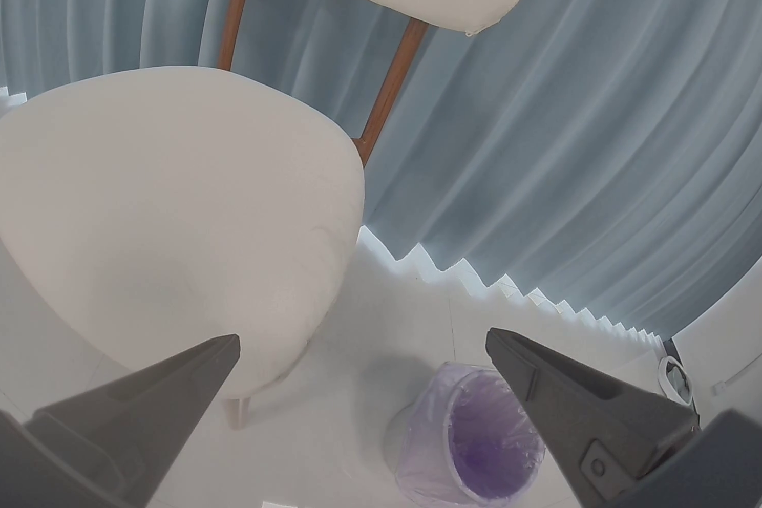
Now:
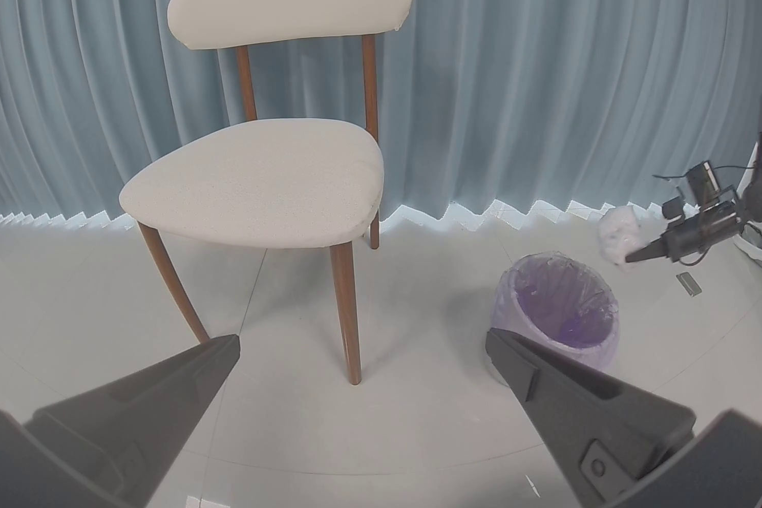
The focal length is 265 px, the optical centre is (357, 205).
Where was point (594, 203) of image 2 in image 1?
[554, 297]
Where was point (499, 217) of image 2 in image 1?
[459, 278]
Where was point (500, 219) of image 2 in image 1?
[459, 281]
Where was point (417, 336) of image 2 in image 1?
[323, 393]
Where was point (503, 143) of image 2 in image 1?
[502, 213]
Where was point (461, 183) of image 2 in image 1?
[437, 230]
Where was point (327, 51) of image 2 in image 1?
[356, 18]
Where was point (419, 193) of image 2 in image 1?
[388, 222]
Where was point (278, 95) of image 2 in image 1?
[272, 46]
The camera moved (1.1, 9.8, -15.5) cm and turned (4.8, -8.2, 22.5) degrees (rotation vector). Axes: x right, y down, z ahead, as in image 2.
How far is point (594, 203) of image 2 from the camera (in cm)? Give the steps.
Match in image 1: (554, 297)
Lens distortion: too large to triangulate
Depth ≈ 94.0 cm
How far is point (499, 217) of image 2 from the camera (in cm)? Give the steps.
Match in image 1: (459, 278)
Lens distortion: too large to triangulate
Depth ≈ 96.3 cm
